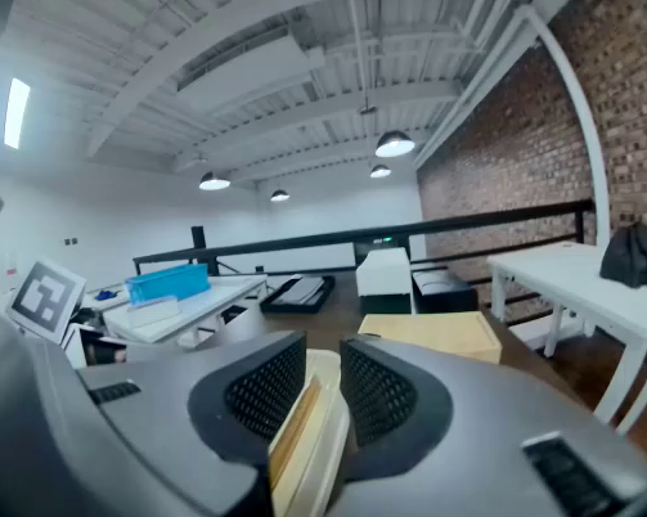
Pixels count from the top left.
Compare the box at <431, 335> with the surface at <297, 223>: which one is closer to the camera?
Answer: box at <431, 335>
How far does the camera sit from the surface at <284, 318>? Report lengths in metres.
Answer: 0.63
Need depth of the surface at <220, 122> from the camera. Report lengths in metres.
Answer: 2.61
